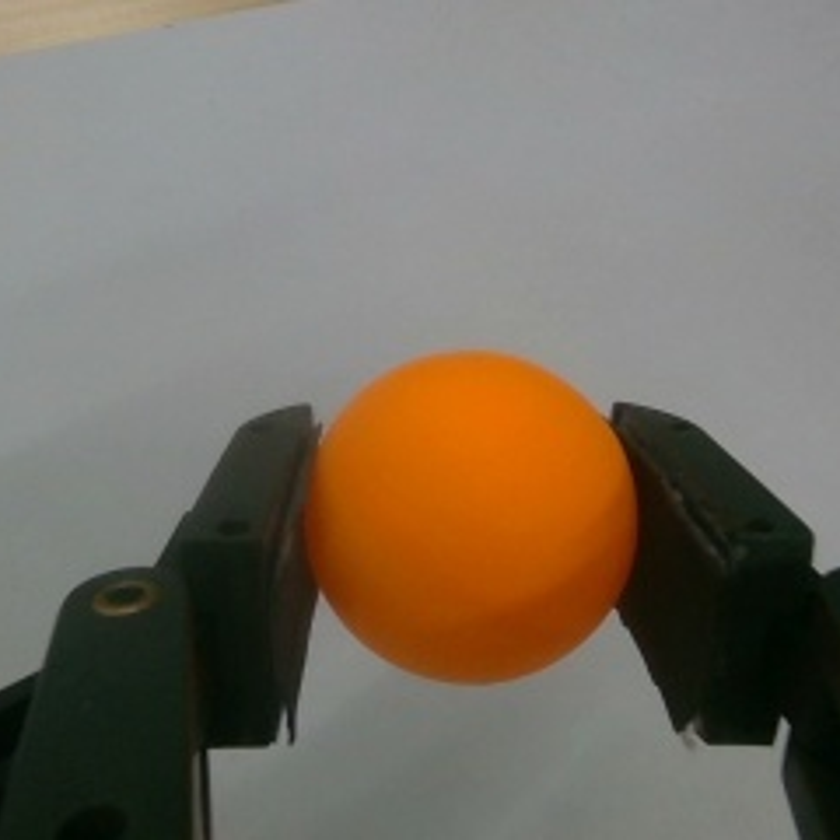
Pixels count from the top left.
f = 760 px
Does the orange ball at pixel (474,488) fit in 0.08 meters of space side to side? Answer in JSON. -> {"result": true}
Estimate the camera's range to the orange ball at pixel (474,488). (Unit: metres) Answer in JSON. -> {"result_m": 0.068}
